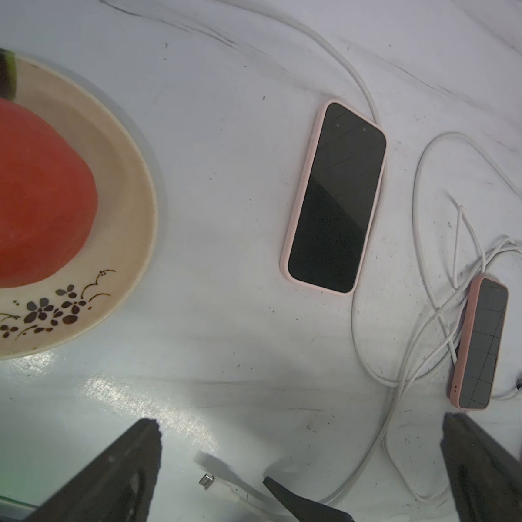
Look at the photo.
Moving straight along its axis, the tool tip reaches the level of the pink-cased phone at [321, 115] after 0.202 m.
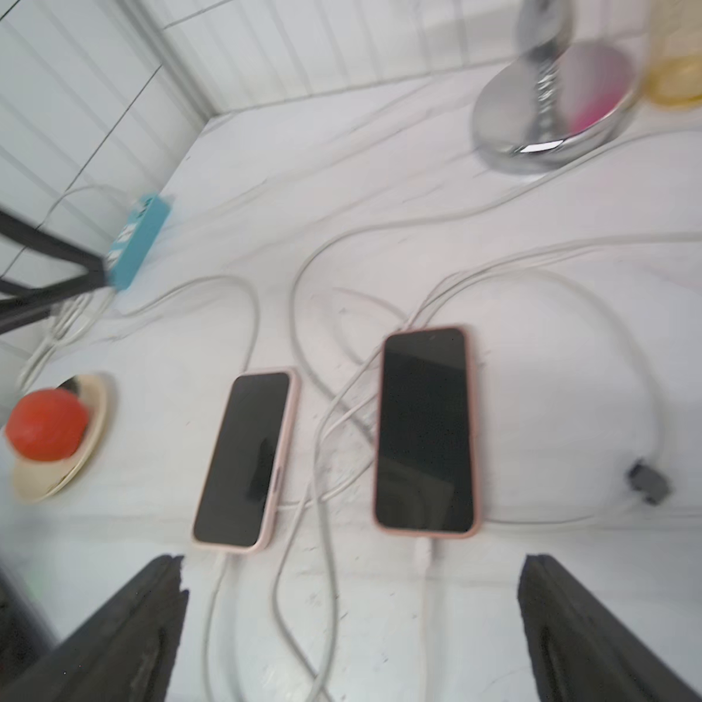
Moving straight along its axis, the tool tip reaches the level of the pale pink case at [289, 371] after 0.272 m.
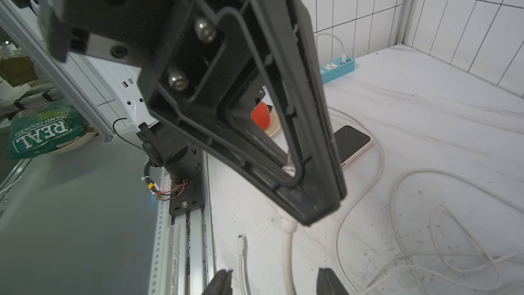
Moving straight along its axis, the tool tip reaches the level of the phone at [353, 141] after 0.363 m.
